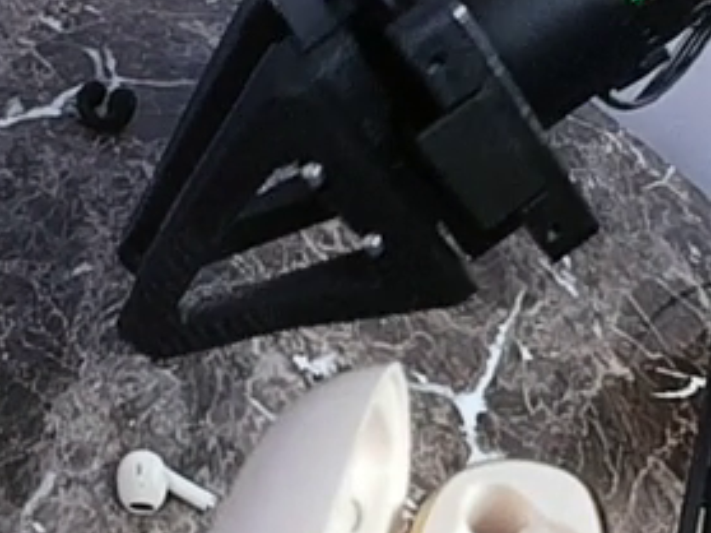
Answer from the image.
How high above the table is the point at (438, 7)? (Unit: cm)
17.3 centimeters
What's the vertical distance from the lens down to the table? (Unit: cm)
22.4 centimeters
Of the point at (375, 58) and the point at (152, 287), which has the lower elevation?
The point at (152, 287)
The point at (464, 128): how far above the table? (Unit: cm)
15.7 centimeters
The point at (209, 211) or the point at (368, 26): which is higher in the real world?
The point at (368, 26)
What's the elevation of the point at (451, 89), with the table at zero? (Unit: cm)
16.2 centimeters
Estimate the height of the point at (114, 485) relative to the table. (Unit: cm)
0.0 centimeters
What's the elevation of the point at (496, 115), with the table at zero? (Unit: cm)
16.2 centimeters
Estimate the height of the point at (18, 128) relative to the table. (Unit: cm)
0.0 centimeters
